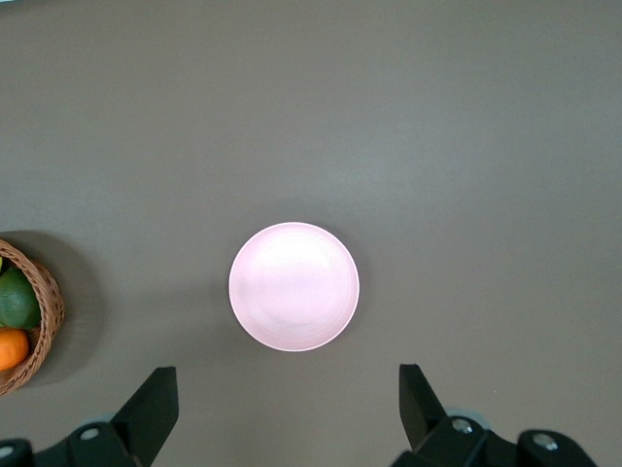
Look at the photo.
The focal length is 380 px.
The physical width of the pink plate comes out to 197 millimetres.
